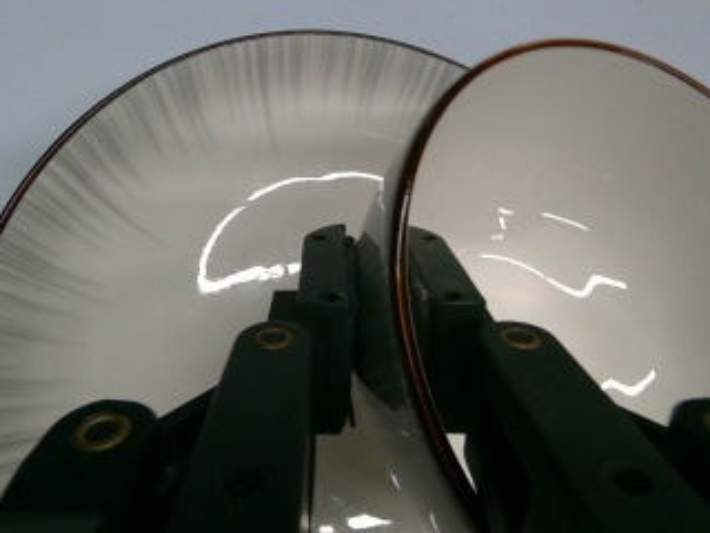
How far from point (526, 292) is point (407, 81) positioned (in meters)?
0.077

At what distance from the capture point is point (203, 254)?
13.0cm

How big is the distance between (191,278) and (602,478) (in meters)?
0.105

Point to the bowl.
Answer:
(624, 223)

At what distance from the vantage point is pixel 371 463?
0.421 feet

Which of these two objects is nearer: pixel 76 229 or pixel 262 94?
pixel 76 229

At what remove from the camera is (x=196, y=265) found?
0.129 m

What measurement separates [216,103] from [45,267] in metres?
0.061

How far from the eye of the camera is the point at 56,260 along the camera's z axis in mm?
104

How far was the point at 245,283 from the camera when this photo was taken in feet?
0.434

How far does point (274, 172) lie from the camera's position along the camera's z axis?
14.4 cm

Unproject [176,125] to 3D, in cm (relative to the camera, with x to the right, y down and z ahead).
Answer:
(-4.7, -3.7, 12.5)

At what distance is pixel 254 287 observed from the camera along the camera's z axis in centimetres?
13.3

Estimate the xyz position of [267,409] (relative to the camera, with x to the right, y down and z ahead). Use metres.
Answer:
(-0.011, 0.017, 0.058)

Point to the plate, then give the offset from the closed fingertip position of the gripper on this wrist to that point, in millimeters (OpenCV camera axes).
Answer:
[147, 200], offset (-60, -19, 12)

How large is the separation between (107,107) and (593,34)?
226mm

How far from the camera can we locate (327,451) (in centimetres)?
12.5

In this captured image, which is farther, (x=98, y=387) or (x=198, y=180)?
(x=198, y=180)

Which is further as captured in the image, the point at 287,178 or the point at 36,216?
the point at 287,178
